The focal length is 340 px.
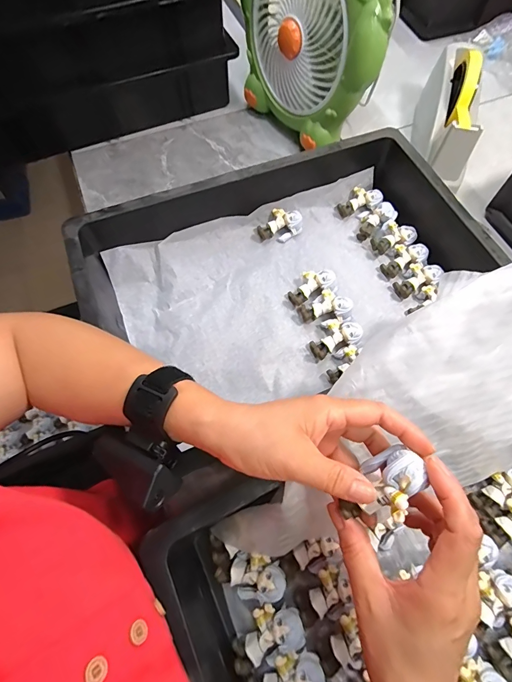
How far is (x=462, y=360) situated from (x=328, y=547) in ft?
0.674

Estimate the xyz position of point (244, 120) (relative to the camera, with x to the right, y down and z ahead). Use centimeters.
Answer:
(-2.0, -38.6, 59.3)

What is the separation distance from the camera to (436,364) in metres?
0.270

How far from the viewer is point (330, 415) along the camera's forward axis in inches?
8.77

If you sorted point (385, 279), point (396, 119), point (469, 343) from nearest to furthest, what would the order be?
point (469, 343)
point (385, 279)
point (396, 119)

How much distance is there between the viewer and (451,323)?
260mm

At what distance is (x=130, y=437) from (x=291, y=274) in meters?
0.290

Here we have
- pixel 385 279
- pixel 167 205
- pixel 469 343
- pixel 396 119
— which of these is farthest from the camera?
pixel 396 119

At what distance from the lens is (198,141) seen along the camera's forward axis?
0.577m

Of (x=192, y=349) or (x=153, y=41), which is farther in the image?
(x=153, y=41)

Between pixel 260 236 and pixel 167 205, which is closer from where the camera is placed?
pixel 167 205

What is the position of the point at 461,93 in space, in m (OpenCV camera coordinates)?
(0.282, -0.339, 0.456)

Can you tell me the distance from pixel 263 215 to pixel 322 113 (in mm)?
169

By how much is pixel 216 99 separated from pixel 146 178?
0.656 ft

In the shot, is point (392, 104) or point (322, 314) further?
point (392, 104)

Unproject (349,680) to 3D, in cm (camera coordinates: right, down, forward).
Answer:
(8.2, 29.4, 30.1)

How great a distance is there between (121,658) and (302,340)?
1.020 ft

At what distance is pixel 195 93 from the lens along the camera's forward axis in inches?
22.28

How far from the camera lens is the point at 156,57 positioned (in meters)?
0.515

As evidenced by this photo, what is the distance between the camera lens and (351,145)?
1.409ft

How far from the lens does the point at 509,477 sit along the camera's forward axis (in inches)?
13.42

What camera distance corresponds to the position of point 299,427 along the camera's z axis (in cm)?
21.8

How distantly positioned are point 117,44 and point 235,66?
0.174m
